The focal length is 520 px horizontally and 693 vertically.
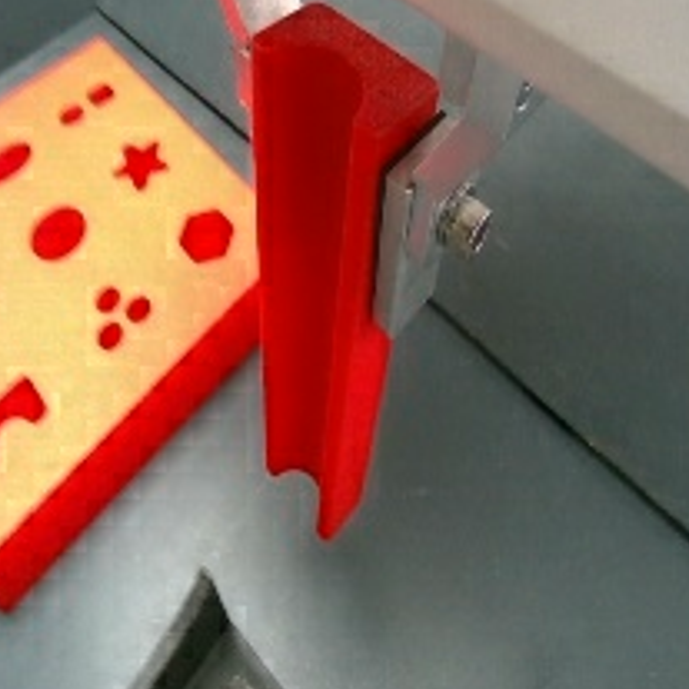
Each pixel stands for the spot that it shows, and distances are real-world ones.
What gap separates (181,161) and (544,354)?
263 mm

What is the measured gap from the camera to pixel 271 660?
27.7cm

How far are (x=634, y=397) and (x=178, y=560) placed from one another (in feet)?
0.921

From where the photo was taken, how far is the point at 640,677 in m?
0.288

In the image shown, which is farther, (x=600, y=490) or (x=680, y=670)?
(x=600, y=490)

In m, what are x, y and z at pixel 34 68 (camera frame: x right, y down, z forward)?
(-0.286, -0.192, 0.460)

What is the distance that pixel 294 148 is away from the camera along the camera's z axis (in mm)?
144

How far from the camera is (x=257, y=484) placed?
1.037 feet

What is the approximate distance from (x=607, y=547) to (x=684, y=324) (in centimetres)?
10.7

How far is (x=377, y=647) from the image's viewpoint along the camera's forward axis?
0.284 metres

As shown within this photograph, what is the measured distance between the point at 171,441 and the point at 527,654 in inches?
8.95

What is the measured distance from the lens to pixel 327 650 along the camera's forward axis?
28.1 centimetres

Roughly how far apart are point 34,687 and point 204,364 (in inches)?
6.15

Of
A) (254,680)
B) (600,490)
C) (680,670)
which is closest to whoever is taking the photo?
(254,680)

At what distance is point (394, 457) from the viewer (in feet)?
1.083

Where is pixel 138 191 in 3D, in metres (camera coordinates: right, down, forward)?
(-0.139, -0.077, 0.341)

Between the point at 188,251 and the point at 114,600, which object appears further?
the point at 188,251

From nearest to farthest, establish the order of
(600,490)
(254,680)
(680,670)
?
(254,680) < (680,670) < (600,490)

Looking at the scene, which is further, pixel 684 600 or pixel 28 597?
pixel 684 600

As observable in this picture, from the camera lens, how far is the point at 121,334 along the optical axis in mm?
294

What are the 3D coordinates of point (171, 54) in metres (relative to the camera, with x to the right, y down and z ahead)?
(-0.158, -0.198, 0.462)

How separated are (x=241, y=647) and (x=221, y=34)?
0.360 metres

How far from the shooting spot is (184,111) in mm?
448
